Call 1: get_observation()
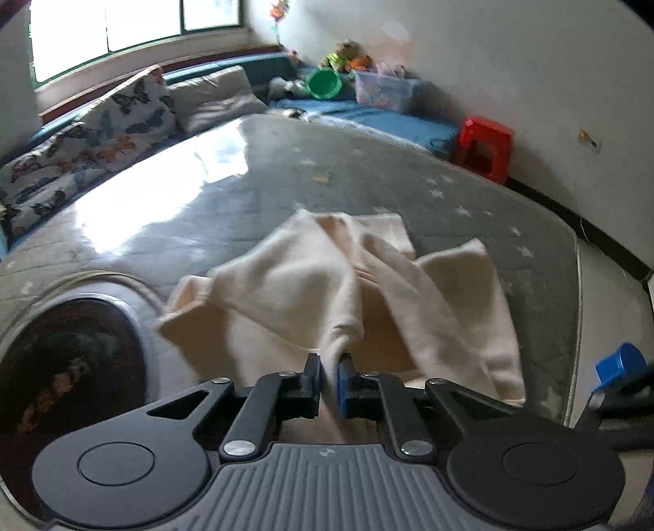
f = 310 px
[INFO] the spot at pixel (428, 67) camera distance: 157 cm
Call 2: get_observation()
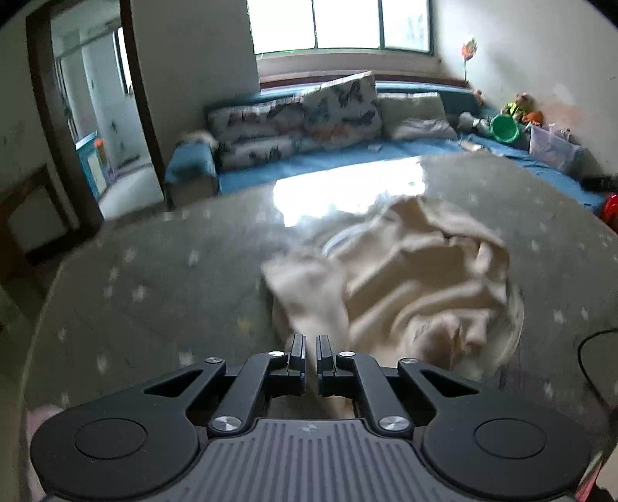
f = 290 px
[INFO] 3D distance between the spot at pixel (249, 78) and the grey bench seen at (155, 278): 181 cm
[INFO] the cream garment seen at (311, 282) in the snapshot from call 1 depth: 18 cm
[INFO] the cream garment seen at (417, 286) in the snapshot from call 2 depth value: 33 cm
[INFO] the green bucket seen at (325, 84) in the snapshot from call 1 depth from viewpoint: 183 cm
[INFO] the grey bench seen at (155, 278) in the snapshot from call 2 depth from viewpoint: 40 cm
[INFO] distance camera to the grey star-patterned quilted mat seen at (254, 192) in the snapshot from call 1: 37 cm
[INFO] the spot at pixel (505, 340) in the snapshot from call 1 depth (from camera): 20 cm
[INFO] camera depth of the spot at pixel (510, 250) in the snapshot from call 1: 31 cm
